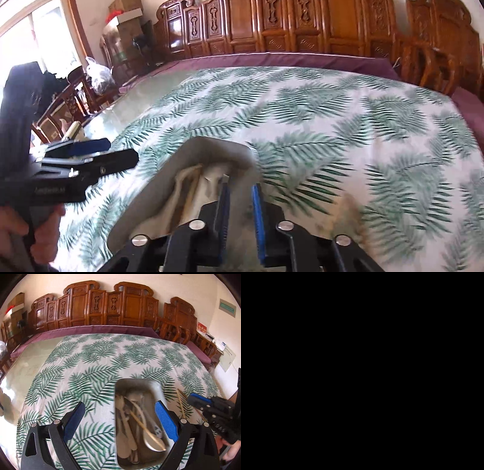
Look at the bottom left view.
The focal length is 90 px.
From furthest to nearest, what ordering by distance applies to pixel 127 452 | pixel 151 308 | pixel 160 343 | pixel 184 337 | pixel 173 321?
1. pixel 173 321
2. pixel 151 308
3. pixel 184 337
4. pixel 160 343
5. pixel 127 452

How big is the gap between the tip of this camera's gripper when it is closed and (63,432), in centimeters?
8.8

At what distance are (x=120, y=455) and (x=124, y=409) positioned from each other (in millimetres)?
110

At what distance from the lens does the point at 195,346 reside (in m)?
0.974

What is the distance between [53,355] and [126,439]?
466mm

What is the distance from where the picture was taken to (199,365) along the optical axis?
44.6cm

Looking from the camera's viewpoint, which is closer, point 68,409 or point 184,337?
point 68,409

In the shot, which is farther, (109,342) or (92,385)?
(109,342)

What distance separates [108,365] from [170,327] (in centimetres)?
81.0

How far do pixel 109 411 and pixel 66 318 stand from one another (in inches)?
52.34

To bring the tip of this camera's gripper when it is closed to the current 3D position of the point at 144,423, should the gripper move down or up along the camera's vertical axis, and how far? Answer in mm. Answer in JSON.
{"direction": "down", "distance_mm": 76}

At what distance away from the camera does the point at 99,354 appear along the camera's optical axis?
39.2 centimetres

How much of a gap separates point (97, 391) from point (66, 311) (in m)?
1.289

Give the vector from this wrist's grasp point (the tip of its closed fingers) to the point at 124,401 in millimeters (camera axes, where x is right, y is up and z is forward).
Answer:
(10, -26, 95)

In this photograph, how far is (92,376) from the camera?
11.85 inches

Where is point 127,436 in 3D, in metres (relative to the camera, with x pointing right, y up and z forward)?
(0.016, -0.135, 0.176)

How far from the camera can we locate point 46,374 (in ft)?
0.933

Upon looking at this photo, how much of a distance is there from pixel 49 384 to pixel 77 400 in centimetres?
13.4

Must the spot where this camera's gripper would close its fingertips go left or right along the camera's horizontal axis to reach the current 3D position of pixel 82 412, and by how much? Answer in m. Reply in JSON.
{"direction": "left", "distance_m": 0.047}

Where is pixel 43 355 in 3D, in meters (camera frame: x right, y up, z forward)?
(-0.421, 0.118, 0.366)

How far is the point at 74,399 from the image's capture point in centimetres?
23.5

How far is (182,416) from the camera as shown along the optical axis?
0.736 feet

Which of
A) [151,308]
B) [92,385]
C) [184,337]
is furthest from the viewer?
[151,308]

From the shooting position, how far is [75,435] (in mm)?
169

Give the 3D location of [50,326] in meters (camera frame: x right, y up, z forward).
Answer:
(-1.036, 0.746, 0.931)

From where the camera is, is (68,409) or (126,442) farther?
(68,409)

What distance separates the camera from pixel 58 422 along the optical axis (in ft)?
0.216
